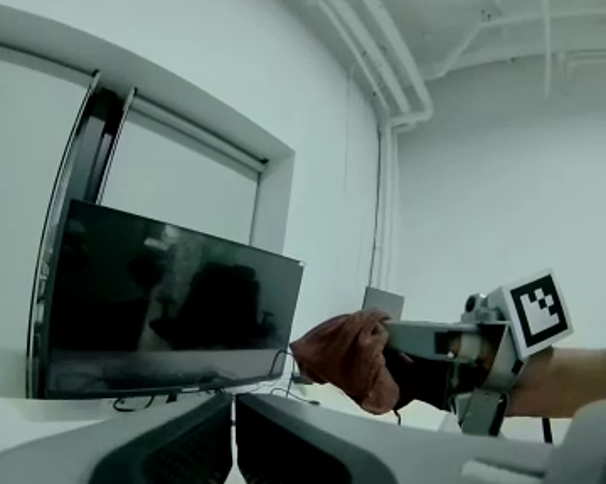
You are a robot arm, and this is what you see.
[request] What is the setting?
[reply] A white-walled indoor room
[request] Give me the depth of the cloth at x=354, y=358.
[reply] 22.9 centimeters
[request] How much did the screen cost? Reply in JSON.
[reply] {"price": null, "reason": "can't tell from the photo"}
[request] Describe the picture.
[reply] A hand-held gripper with a black-and-white marker holds a reddish-brown cloth near a large dark screen in a white room, with another gripper's dark fingers at the bottom edge.
